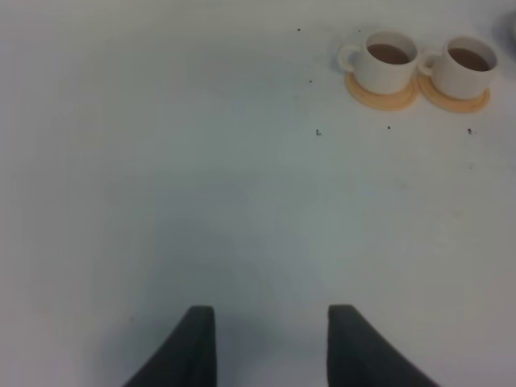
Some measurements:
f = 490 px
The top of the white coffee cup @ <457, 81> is 5 cm above the table.
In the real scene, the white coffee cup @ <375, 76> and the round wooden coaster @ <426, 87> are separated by 6 cm, point to point.
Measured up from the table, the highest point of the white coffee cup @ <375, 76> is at 4 cm.
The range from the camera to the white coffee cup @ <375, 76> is 45 cm.
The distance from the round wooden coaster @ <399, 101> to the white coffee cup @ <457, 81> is 5 cm.
